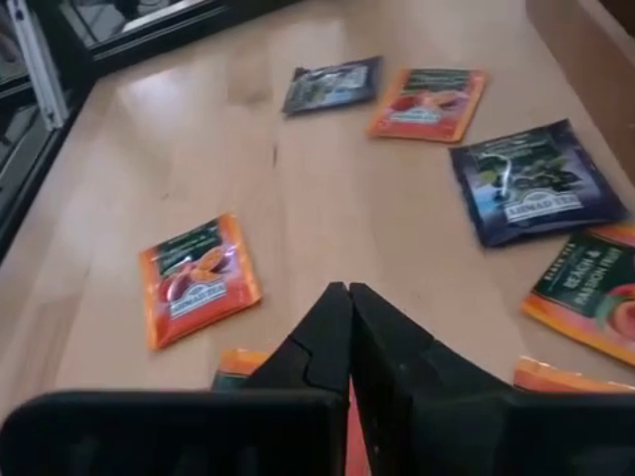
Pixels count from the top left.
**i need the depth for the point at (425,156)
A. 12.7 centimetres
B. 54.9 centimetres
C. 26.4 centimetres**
C. 26.4 centimetres

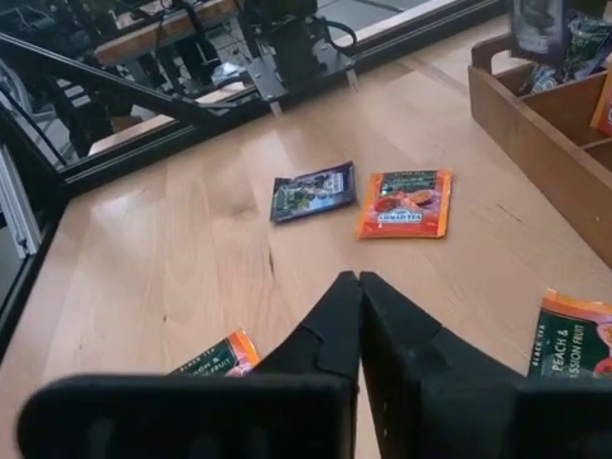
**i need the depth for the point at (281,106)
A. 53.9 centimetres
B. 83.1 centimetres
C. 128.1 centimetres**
A. 53.9 centimetres

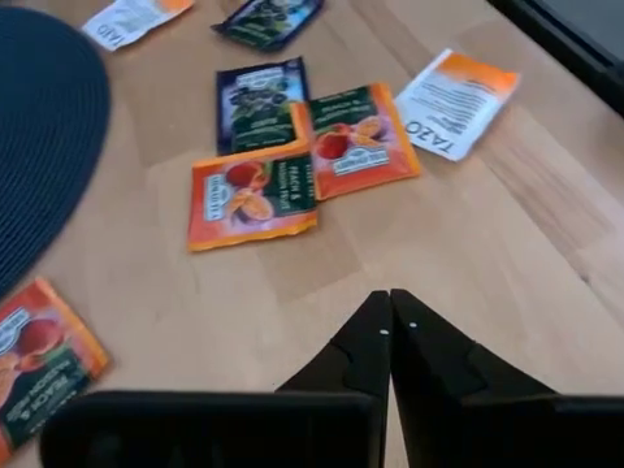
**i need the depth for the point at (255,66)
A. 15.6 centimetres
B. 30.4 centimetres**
B. 30.4 centimetres

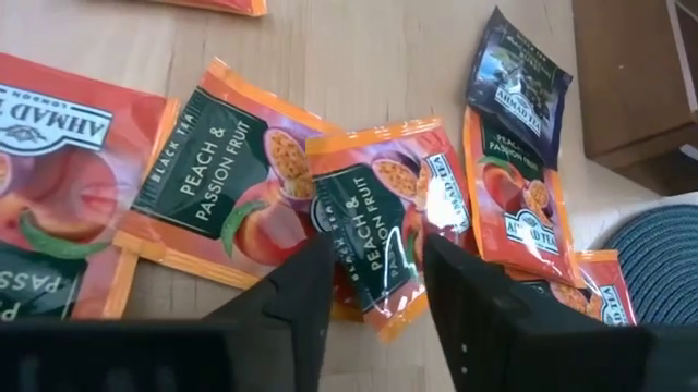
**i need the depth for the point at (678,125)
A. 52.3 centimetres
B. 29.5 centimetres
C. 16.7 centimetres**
C. 16.7 centimetres

